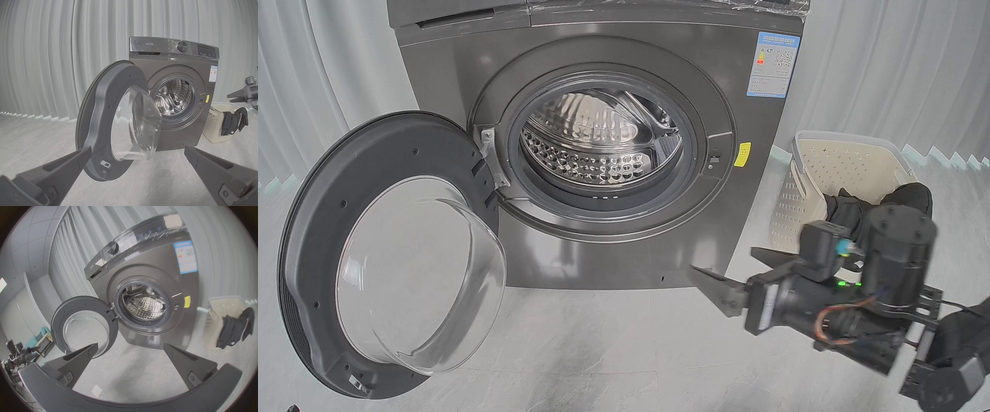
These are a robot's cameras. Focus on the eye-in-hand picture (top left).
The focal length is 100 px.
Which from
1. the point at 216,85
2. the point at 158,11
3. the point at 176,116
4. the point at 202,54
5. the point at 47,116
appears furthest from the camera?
the point at 47,116

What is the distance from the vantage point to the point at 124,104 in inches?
10.91

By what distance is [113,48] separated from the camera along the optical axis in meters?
0.970

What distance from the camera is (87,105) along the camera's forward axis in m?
0.215

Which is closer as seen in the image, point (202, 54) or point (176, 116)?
point (202, 54)

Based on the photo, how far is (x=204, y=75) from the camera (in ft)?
1.662

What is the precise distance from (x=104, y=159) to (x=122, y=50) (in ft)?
3.336

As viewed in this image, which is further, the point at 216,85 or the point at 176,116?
the point at 216,85

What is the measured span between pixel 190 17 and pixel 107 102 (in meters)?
1.360

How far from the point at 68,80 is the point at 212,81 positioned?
55.79 inches

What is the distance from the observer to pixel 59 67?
0.985 m

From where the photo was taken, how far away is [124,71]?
0.888 feet

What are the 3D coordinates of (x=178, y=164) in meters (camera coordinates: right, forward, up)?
(0.367, 0.629, -0.473)

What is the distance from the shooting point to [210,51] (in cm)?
44.3

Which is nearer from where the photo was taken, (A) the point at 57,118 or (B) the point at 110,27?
(B) the point at 110,27

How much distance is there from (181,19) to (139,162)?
1.460 meters

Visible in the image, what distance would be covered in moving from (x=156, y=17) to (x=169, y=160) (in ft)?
4.546

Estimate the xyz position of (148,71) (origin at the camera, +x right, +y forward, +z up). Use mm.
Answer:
(111, 526, 178)

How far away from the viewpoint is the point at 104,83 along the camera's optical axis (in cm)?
22.8

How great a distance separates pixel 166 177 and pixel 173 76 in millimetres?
670

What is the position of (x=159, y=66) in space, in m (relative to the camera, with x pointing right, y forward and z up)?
(0.168, 0.511, 0.203)

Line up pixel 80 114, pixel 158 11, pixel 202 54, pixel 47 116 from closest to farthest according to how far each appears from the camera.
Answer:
pixel 80 114, pixel 202 54, pixel 158 11, pixel 47 116

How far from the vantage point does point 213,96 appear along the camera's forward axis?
112.1 cm
